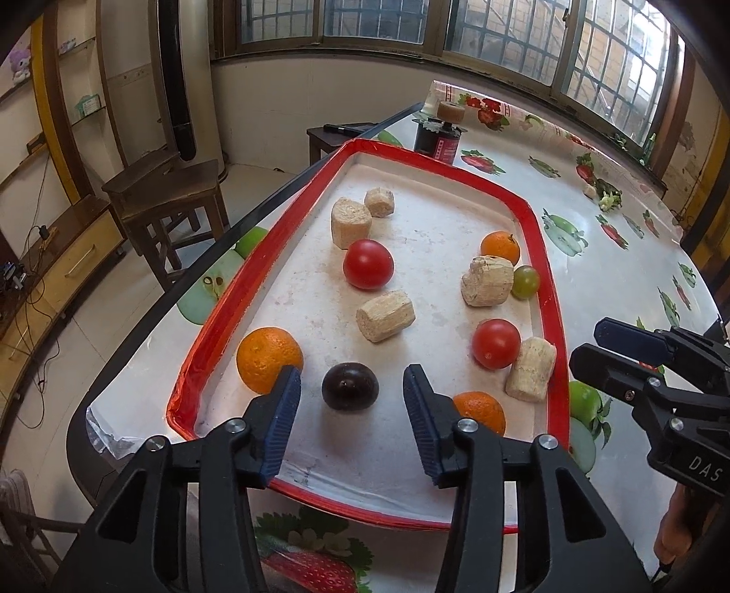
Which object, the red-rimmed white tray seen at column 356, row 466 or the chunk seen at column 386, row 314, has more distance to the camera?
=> It would be the chunk.
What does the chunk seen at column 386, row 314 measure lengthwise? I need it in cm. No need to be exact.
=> It's 3 centimetres long.
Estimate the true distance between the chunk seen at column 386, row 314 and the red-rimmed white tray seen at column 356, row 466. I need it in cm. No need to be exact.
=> Looks like 8 centimetres.
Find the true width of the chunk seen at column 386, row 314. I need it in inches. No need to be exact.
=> Somewhere near 1 inch.
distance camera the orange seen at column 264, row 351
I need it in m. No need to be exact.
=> Somewhere near 0.13 metres.
